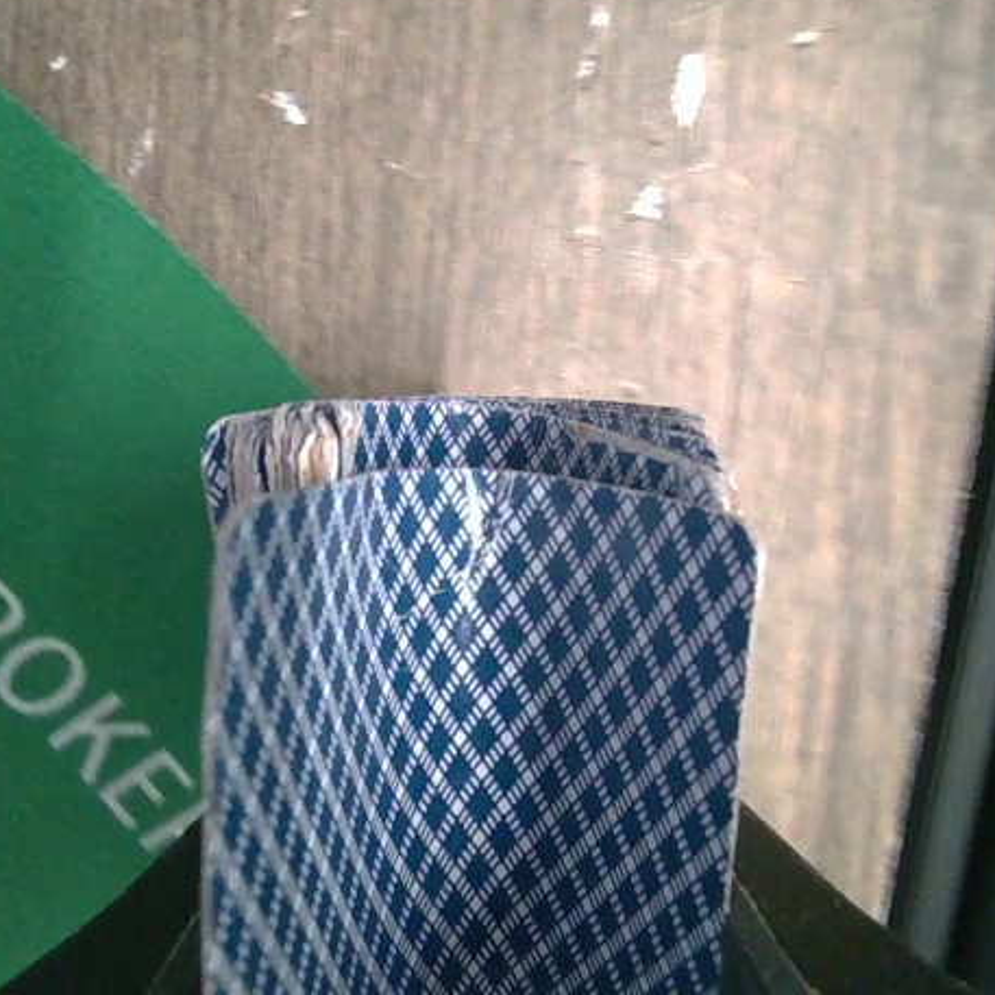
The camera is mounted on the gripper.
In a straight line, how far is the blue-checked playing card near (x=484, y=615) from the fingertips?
1.5 in

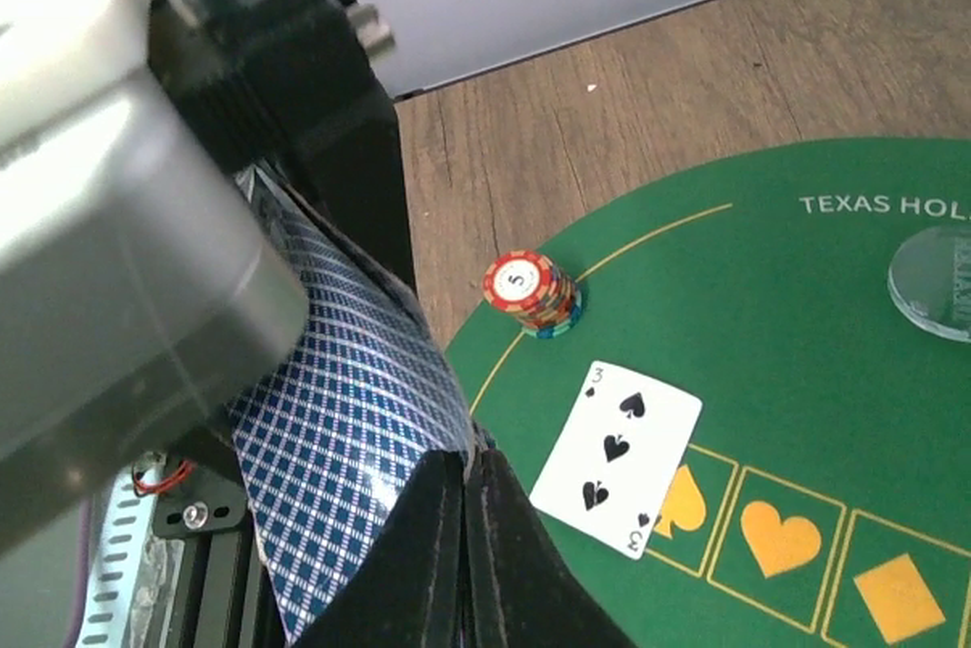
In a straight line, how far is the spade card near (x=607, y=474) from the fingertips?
9.6 in

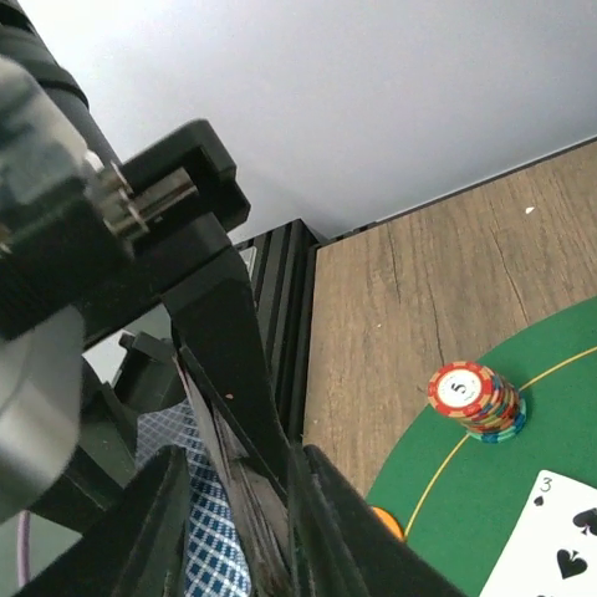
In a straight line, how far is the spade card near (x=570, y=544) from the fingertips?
9.9 in

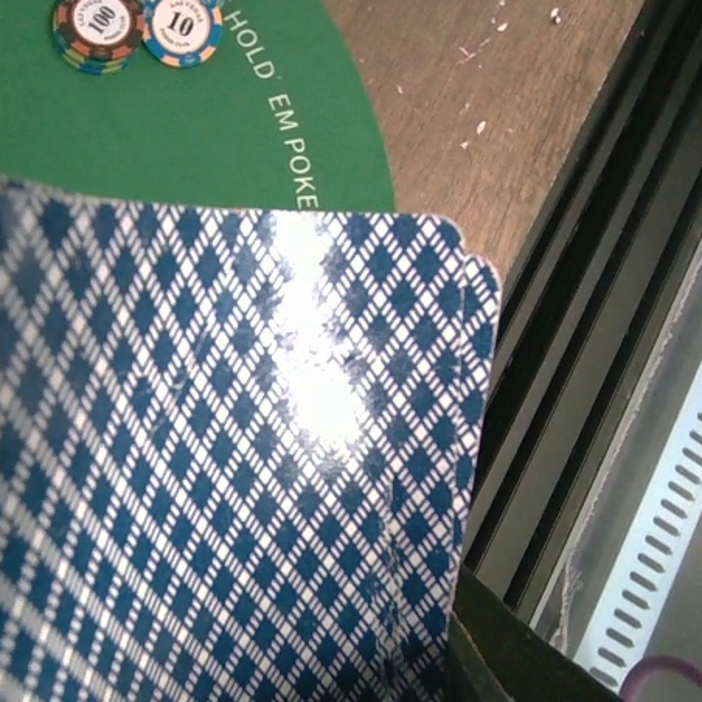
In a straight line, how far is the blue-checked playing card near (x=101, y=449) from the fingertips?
2.0 in

